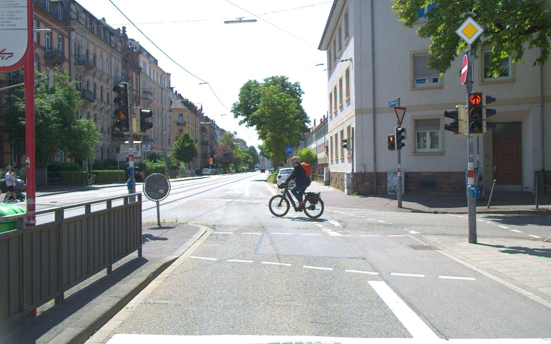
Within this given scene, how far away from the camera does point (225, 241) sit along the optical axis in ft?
32.9

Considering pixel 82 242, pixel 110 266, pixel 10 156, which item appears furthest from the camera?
pixel 10 156

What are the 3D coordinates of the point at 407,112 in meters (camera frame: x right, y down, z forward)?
(6.38, -2.73, 22.41)

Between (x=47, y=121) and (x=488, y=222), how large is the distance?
32.0 metres

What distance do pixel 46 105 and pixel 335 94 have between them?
855 inches

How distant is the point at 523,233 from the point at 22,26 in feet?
35.2

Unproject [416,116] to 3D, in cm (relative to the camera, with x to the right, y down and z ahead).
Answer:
(679, -256, 2224)

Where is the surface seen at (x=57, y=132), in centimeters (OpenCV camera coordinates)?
(-1640, -281, 3502)

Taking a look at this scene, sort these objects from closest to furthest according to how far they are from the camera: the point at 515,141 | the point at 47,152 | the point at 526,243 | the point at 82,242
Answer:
the point at 82,242 < the point at 526,243 < the point at 515,141 < the point at 47,152

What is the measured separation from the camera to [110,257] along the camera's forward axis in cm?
619

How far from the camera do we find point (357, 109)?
76.2ft

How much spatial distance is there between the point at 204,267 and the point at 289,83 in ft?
193

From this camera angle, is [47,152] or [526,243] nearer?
[526,243]

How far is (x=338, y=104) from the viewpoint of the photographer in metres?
28.9

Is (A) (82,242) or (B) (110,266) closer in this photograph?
(A) (82,242)

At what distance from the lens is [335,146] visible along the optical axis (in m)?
31.4

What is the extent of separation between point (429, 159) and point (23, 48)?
66.2 ft

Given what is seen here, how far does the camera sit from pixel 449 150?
71.1 feet

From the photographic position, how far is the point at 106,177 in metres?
45.6

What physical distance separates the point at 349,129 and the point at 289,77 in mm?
38915

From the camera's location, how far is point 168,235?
33.9 feet

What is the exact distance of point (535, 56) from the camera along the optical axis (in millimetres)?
20004

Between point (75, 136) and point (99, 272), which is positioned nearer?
point (99, 272)
